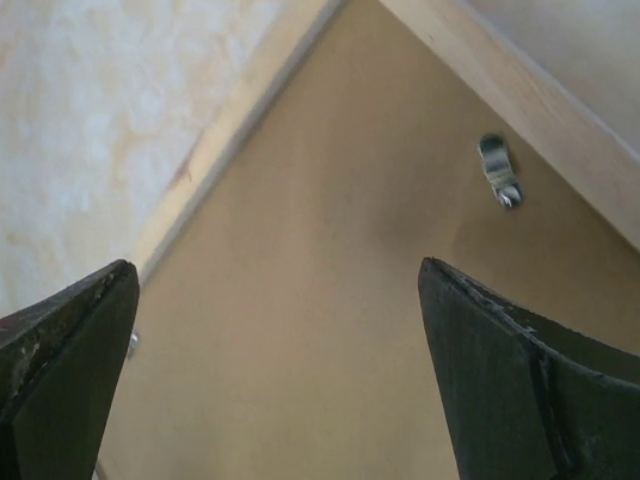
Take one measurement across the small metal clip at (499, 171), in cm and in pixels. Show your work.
Physical size: about 2.4 cm
Opposite edges: (487, 135), (511, 208)
Size in pixels = sqrt((511 - 487)^2 + (208 - 135)^2) = 77 px
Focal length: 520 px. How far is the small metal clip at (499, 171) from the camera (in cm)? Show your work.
Distance from the camera = focal length * physical size / size in pixels = 520 * 2.4 / 77 = 16.2 cm
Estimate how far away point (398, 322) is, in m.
0.190
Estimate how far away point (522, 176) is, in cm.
15.9
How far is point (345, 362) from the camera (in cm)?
20.6
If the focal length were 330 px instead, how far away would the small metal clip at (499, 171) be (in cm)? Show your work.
Distance from the camera = focal length * physical size / size in pixels = 330 * 2.4 / 77 = 10.3 cm
